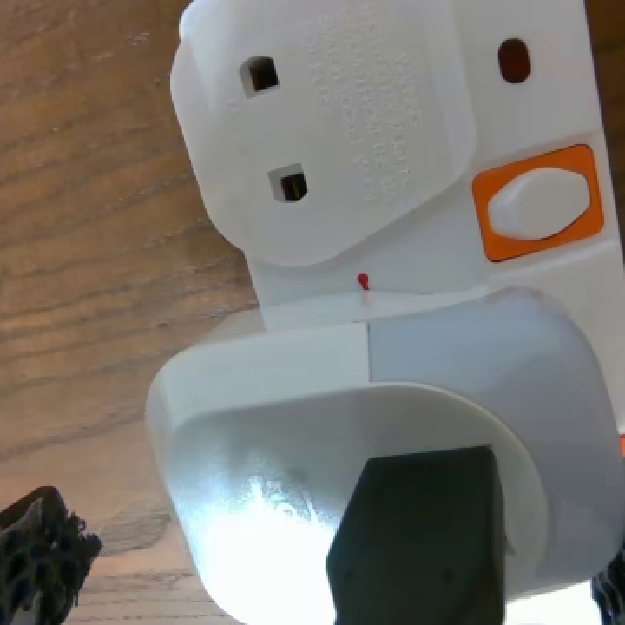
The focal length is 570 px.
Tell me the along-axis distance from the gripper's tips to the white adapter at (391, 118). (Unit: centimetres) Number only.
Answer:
2.3
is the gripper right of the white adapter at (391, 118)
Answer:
No.
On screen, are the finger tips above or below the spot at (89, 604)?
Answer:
Above.
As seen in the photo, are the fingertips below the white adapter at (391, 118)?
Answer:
Yes.
